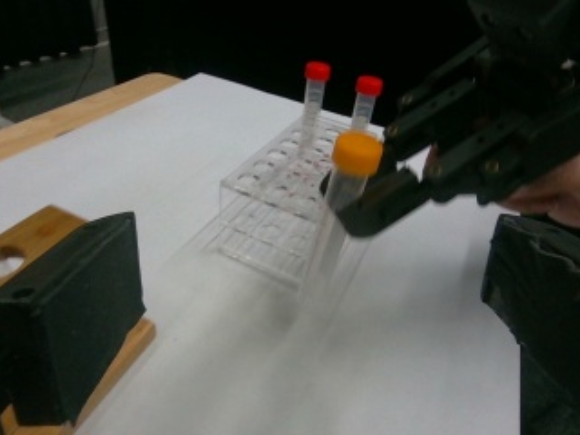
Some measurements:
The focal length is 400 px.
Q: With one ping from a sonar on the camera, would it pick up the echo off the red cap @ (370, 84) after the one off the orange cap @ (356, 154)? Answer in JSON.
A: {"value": "yes"}
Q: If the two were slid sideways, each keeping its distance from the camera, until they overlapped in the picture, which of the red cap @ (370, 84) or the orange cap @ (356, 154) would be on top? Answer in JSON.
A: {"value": "the orange cap"}
